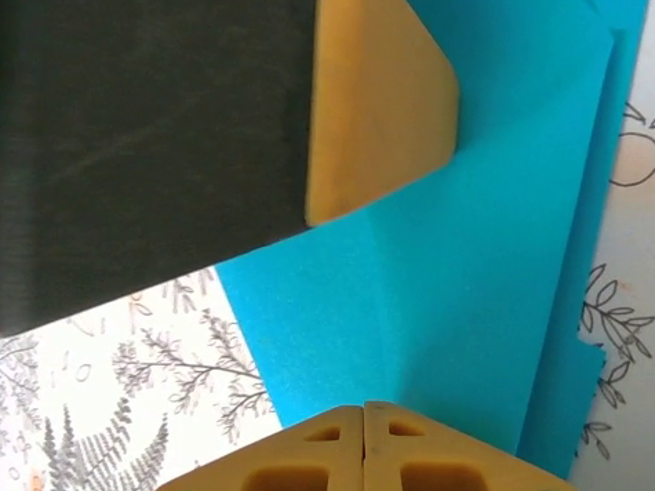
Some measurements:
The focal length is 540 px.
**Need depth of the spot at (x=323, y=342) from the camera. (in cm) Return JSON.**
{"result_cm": 12.0}

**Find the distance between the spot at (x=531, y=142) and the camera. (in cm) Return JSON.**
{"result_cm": 8.6}

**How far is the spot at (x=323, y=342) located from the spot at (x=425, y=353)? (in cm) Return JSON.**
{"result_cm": 2.6}

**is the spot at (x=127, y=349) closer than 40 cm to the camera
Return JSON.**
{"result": true}

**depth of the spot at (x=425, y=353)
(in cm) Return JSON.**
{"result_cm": 10.3}

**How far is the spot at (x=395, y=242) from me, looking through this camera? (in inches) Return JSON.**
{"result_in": 4.2}

